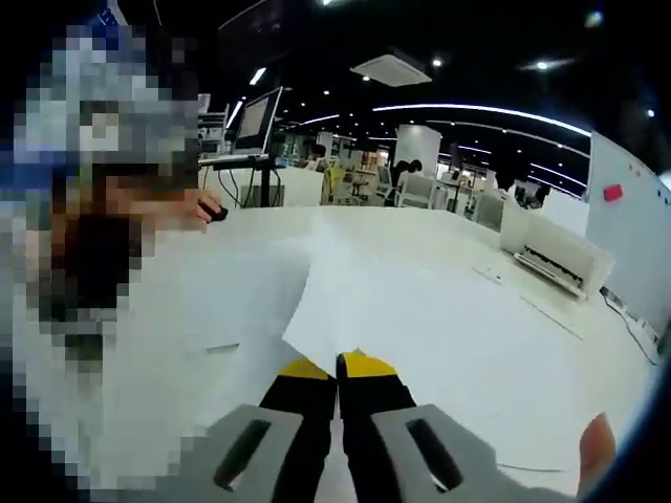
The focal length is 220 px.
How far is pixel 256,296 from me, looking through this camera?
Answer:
0.231 metres
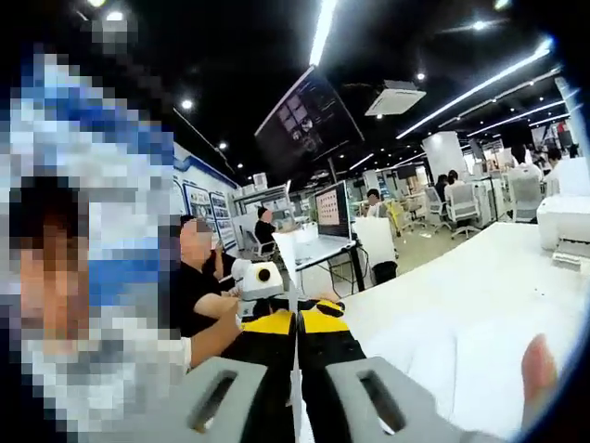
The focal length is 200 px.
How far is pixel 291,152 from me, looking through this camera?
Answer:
0.904 metres
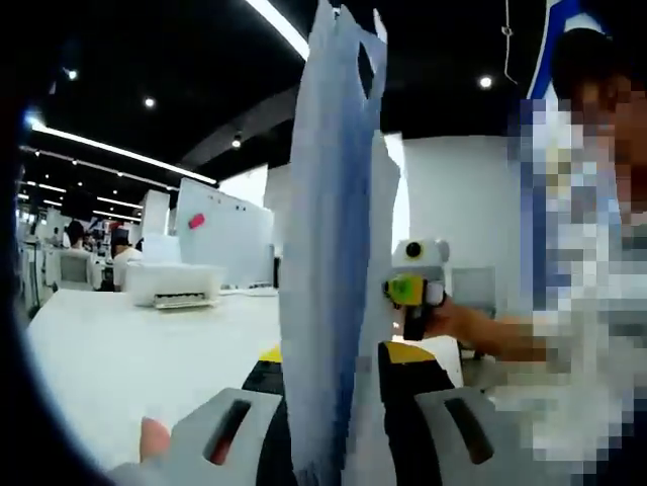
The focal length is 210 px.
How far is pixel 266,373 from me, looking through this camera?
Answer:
0.073 metres
